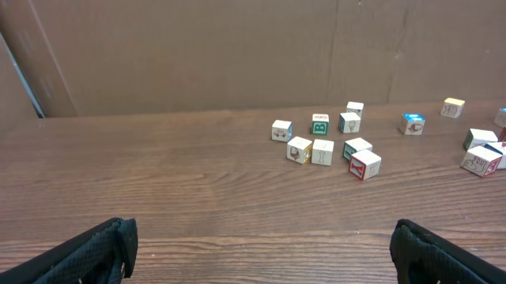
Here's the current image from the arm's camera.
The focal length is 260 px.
Horizontally in the photo, is the path from the hammer-print cube located at <320, 118> to the pale wooden cube located at <482, 158> to the right or to the left?
Answer: right
Give the sideways direction in the photo in which the white cube located at <299, 147> must be moved to align with the gripper.
Answer: left
